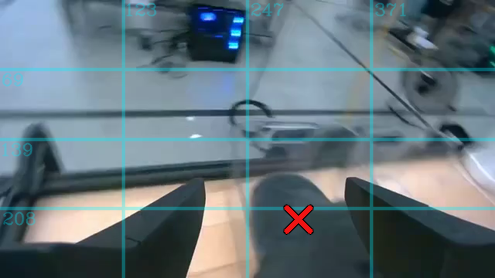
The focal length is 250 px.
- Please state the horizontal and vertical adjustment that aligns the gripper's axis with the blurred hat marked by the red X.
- 0.045 metres to the right, then 0.126 metres down
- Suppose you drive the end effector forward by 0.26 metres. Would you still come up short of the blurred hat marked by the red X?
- No
